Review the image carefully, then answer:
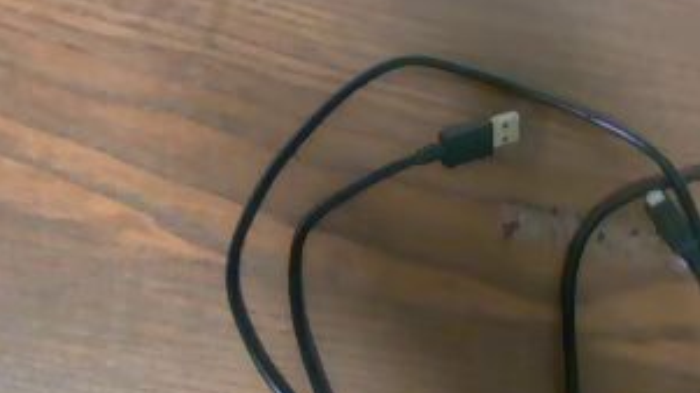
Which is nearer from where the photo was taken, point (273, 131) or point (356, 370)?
point (356, 370)

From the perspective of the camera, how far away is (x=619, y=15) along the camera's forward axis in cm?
34.5

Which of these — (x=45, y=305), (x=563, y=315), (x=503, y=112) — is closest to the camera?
(x=45, y=305)

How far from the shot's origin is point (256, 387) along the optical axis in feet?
0.869

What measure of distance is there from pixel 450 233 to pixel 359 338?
55 mm

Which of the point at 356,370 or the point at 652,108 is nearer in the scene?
the point at 356,370

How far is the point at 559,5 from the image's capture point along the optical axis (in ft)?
1.117

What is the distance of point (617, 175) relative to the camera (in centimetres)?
31.9

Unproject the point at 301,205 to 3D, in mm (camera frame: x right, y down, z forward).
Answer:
(-19, 4, 289)

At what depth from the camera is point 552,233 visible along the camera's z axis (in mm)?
305

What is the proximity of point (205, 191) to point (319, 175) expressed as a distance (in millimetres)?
44

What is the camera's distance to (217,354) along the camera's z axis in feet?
0.872

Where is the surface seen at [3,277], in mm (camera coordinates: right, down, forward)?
(-122, 29, 260)

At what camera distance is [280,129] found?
0.976ft

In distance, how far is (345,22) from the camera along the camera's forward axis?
1.042 feet

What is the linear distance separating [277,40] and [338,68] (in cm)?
2.7

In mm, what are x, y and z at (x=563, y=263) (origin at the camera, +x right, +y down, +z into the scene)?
(85, 27, 302)

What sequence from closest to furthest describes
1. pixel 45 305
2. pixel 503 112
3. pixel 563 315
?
1. pixel 45 305
2. pixel 563 315
3. pixel 503 112

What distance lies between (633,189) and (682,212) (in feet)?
0.075

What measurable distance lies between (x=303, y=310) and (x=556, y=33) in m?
0.166

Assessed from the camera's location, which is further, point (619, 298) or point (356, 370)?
point (619, 298)

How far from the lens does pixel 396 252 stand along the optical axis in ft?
0.952

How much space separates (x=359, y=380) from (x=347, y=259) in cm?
4.5
